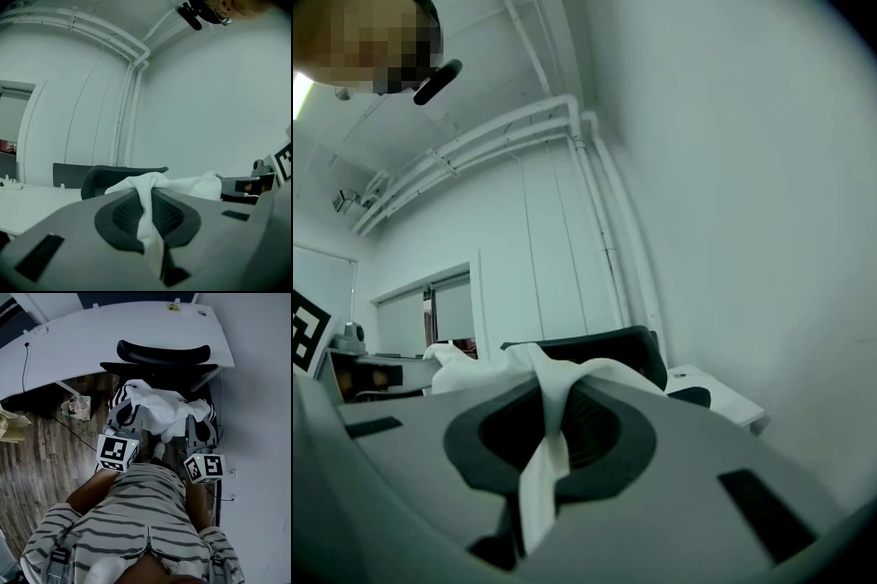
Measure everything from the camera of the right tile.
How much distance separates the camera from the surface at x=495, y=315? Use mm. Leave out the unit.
1189
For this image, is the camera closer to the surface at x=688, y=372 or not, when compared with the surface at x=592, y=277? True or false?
True.
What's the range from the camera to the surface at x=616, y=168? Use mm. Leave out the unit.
1232
